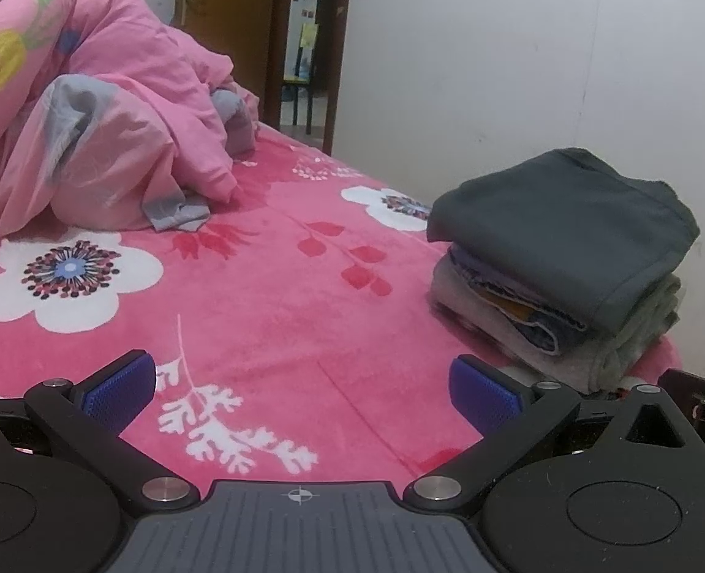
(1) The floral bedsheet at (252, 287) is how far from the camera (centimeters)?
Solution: About 50.6 centimeters from the camera.
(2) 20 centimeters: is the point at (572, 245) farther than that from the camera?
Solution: Yep.
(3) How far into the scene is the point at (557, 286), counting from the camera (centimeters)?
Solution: Close to 33.8 centimeters.
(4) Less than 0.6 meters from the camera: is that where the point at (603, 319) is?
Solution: Yep.
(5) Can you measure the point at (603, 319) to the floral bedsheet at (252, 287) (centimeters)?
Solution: That's roughly 36.1 centimeters.
